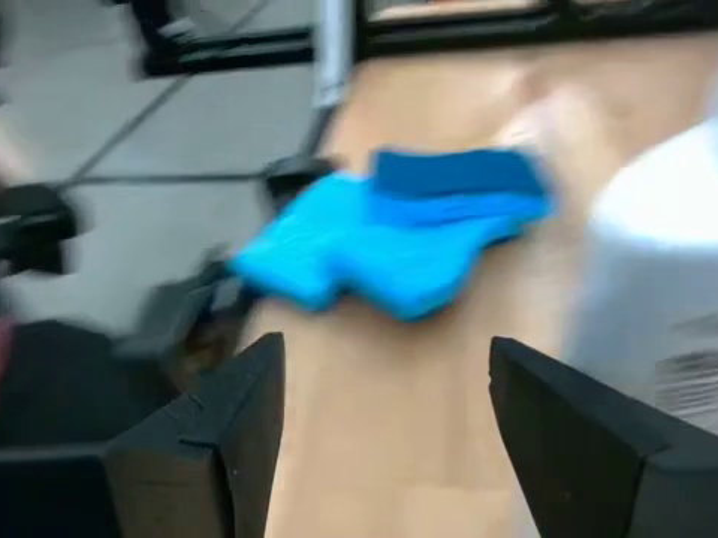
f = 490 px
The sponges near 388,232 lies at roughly 27.0cm from the camera.
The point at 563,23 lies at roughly 48.9cm from the camera.
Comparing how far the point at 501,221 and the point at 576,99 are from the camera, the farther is the point at 576,99.
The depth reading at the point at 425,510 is 18.5cm.
